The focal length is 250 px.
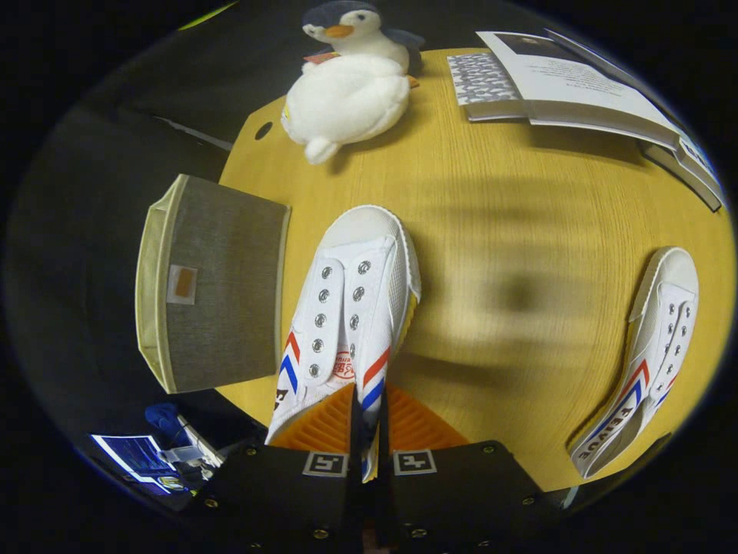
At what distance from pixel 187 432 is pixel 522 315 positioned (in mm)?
1159

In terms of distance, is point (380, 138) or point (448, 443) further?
point (380, 138)

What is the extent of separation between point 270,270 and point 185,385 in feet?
0.65

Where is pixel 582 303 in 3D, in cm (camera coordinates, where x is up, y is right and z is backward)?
(-2.4, 18.9, -16.3)

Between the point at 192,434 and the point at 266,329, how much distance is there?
0.85 meters

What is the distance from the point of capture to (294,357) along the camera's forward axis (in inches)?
6.08

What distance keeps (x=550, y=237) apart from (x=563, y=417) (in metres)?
0.20

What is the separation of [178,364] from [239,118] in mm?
874

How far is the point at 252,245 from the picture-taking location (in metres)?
0.29

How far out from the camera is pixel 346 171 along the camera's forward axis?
31.0 centimetres

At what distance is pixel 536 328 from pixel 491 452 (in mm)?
167

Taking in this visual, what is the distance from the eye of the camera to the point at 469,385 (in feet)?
0.68

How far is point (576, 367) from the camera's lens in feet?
0.51

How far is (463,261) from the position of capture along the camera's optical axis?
0.740ft

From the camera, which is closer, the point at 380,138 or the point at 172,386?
the point at 172,386

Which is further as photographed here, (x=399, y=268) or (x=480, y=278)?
(x=480, y=278)

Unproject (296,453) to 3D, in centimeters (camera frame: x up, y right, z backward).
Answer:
(-6.7, -2.5, -6.2)

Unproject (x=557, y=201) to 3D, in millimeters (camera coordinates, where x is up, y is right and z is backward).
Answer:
(86, 179, -181)

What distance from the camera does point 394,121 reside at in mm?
234

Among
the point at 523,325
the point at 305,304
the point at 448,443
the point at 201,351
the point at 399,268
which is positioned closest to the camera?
the point at 448,443

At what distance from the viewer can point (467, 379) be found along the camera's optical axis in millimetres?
208

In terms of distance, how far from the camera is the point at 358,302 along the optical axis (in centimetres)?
14.3

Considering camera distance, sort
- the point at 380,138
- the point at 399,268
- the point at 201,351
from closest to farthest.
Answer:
the point at 399,268 < the point at 201,351 < the point at 380,138
